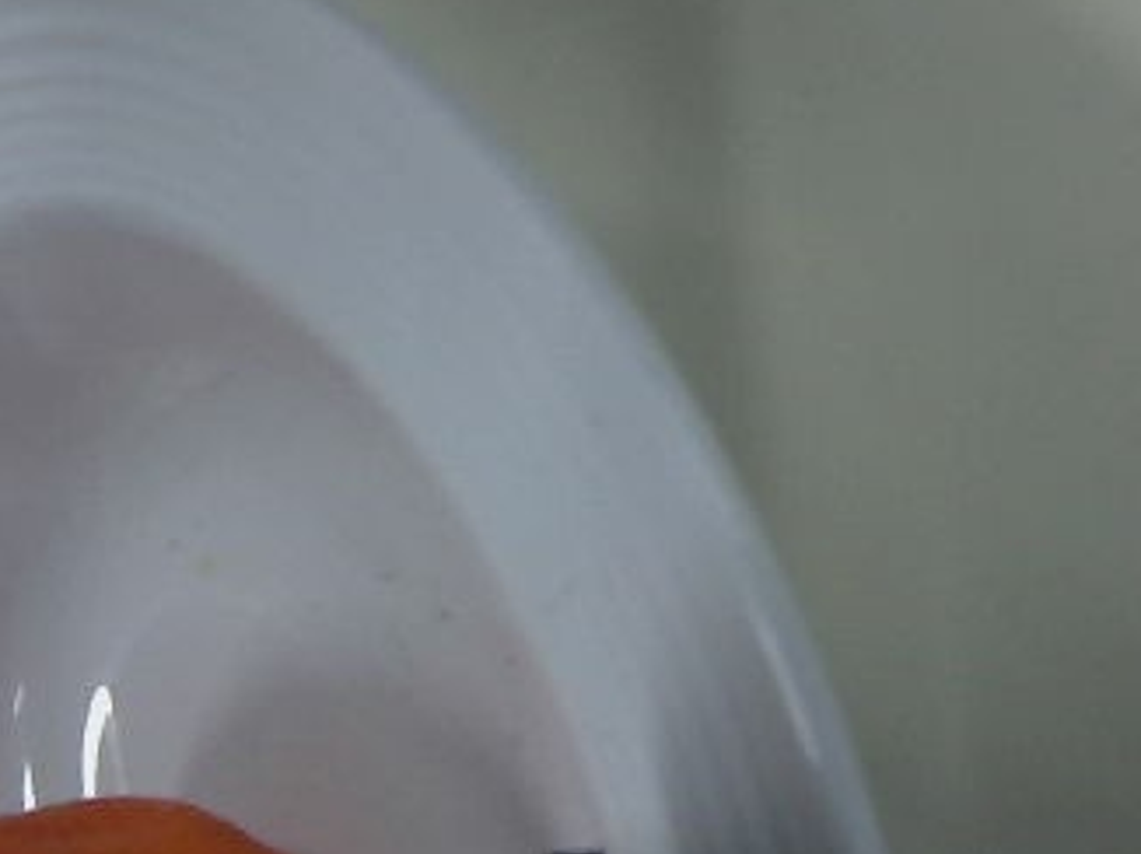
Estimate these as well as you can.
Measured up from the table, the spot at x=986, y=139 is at 0 cm.
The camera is 16 cm above the table.
